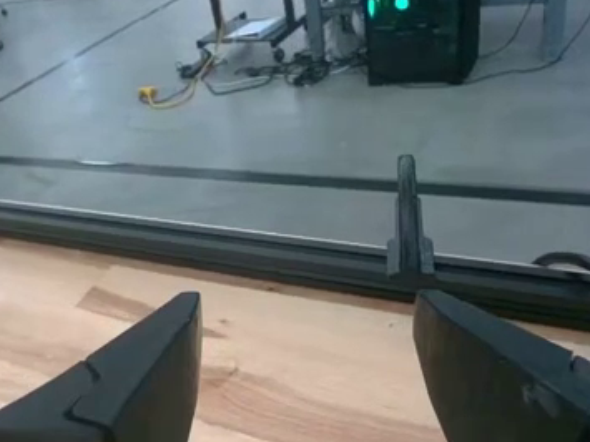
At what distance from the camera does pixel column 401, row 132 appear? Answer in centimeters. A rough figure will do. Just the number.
226
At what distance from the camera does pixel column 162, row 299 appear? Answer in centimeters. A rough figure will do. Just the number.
31
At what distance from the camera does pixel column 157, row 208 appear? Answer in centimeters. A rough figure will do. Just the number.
200
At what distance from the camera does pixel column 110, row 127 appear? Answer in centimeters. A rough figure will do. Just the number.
266
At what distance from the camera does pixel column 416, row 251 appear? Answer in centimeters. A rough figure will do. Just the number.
28
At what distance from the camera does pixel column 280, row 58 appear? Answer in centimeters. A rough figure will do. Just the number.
306
